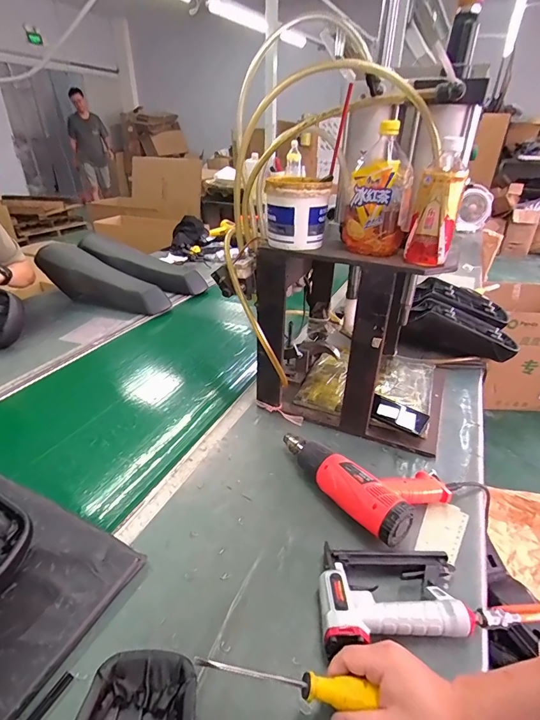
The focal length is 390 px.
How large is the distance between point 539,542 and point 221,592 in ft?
4.560

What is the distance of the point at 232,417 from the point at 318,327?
16.20 inches

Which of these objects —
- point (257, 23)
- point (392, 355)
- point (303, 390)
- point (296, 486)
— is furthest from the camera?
point (257, 23)

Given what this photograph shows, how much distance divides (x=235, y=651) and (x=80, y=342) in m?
0.972

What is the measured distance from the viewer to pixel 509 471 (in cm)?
171.4

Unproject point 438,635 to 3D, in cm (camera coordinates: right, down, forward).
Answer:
(20.9, 34.1, 48.0)

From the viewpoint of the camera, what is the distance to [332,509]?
670mm

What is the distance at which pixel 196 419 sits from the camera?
90.0 cm

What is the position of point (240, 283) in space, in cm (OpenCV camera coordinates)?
(-5.8, -14.9, 75.7)

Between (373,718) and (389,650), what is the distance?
59mm

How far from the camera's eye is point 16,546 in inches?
20.16

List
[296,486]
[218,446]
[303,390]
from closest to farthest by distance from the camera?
[296,486] → [218,446] → [303,390]

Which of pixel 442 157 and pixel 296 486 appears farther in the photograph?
pixel 296 486

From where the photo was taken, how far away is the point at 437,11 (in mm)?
1625

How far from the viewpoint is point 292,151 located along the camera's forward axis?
6.177 feet

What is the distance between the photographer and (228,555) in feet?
1.925

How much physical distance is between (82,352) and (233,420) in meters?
0.589

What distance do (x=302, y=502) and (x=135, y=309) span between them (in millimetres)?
1001

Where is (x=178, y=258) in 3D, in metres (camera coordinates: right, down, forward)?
(-0.464, -0.512, 1.963)

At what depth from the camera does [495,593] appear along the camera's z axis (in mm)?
1181

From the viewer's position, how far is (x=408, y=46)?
62.84 inches

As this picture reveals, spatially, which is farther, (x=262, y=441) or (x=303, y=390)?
(x=303, y=390)

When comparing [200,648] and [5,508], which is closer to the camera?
[200,648]
